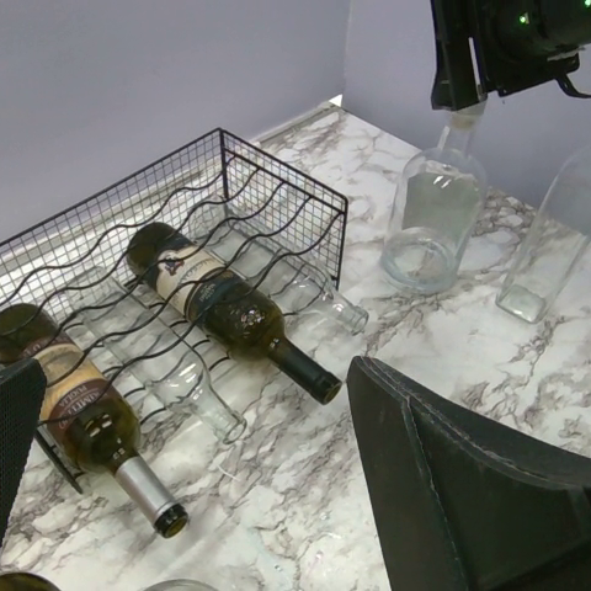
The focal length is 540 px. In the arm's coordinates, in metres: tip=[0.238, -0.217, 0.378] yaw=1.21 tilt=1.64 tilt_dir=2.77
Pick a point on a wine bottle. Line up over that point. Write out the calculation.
Wine bottle: at (181, 270)
Where the gripper would land: below the picture
Offset right in the picture ≈ -0.043 m
Offset up in the picture ≈ 0.337 m
Picture right, in the arm's axes = (cos(yaw), sin(yaw)) = (cos(1.21), sin(1.21)) = (0.353, 0.936)
Picture up, in the arm's axes = (-sin(yaw), cos(yaw)) = (-0.936, 0.353)
Move = offset right × picture right + offset up × picture up = -0.043 × (0.353, 0.936) + 0.337 × (-0.936, 0.353) = (-0.331, 0.079) m
New position = tip + move = (0.238, -0.217) + (-0.331, 0.079) = (-0.093, -0.138) m
Distance to move = √((-0.331)² + 0.079²) = 0.340 m
Lined up before the move (within 0.02 m)? 0.340 ≥ 0.02, so no
